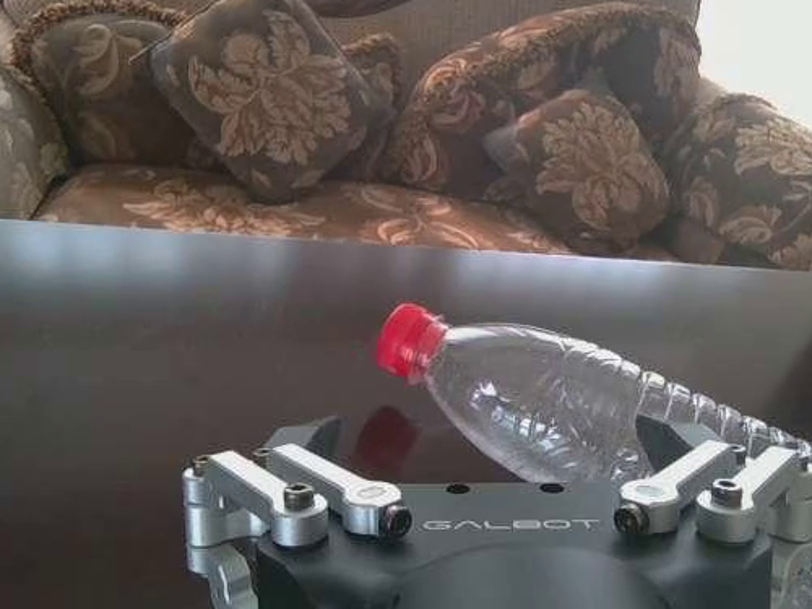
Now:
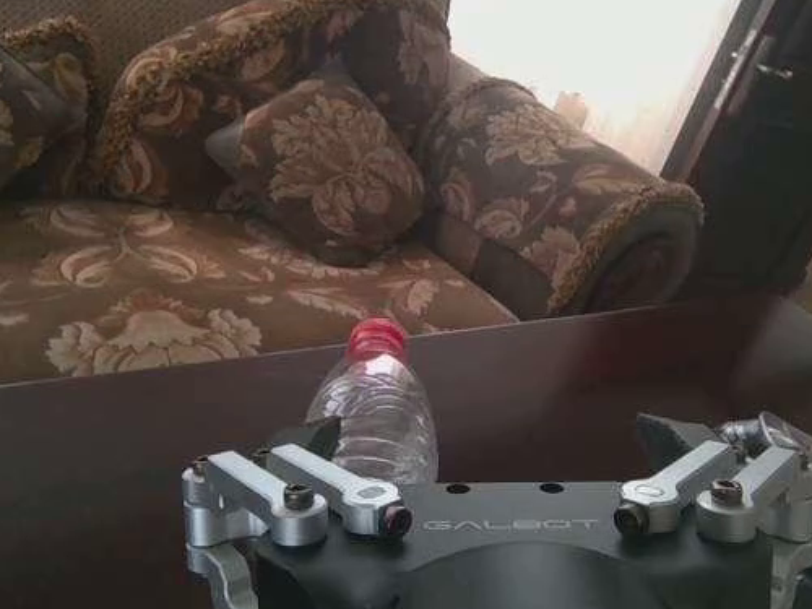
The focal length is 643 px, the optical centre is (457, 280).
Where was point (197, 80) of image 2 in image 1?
[481, 86]
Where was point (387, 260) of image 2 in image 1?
[632, 255]
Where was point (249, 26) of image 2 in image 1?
[527, 41]
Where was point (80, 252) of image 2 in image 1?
[388, 222]
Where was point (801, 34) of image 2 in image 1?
out of view
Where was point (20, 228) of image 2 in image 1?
[342, 200]
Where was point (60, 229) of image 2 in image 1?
[370, 204]
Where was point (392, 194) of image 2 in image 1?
[642, 195]
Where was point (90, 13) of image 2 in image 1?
[401, 30]
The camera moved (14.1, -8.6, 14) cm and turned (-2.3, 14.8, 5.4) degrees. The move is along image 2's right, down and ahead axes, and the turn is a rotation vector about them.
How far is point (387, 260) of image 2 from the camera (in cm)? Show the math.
Same point in image 1: (632, 255)
Lens distortion: small
Without the rotation = (632, 255) rotated by (2.3, -14.8, -5.4) degrees = (458, 222)
Shift in x = 458 - 387 = 71 px
Pixels from centre = 458 - 457 = 1 px
Depth = (focal length × move right - pixels from centre × move ahead) / shift = (643 × 14.1 - 1 × 14) / 71 = (9066.3 - 14) / 71 = 9052.3 / 71 = 127.5 cm
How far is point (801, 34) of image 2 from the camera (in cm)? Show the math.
Same point in image 1: out of view, so can't triangulate
Depth ≈ 180.5 cm
